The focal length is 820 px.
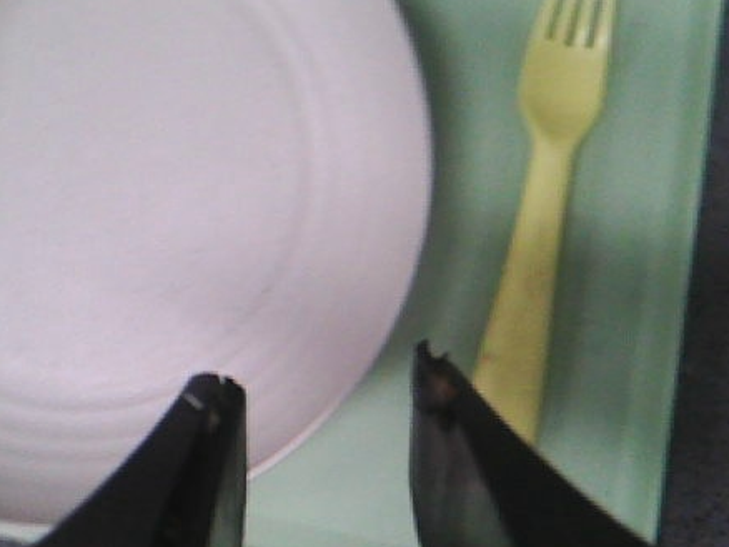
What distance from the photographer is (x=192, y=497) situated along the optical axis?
0.272 ft

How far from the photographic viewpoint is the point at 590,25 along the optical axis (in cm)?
26.3

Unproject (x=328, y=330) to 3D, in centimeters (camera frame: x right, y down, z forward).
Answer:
(-1.1, 1.7, 25.1)

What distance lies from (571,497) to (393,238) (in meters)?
0.17

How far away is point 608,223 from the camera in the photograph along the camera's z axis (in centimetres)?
26.5

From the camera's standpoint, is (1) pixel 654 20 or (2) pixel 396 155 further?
(1) pixel 654 20

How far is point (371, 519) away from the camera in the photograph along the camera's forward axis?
265mm

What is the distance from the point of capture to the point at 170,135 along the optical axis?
0.851 ft

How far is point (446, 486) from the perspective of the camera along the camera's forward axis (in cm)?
9.5

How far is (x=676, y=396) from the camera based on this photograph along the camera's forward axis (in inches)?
10.52

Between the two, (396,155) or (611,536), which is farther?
(396,155)

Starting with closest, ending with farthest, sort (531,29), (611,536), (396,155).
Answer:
1. (611,536)
2. (396,155)
3. (531,29)

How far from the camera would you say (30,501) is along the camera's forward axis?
242 mm

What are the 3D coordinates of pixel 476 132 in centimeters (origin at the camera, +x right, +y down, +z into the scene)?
(3.6, -4.6, 26.4)

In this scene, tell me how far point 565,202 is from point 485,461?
185mm

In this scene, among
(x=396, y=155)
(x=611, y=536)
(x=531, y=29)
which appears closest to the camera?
(x=611, y=536)

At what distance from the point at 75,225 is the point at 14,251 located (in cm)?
2.2

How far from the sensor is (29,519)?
0.24m

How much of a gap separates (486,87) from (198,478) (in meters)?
0.20

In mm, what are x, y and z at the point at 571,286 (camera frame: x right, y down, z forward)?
(65, 4, 265)

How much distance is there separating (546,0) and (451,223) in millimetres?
78

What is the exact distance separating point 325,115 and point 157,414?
0.11 meters

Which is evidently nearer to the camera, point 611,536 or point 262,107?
point 611,536
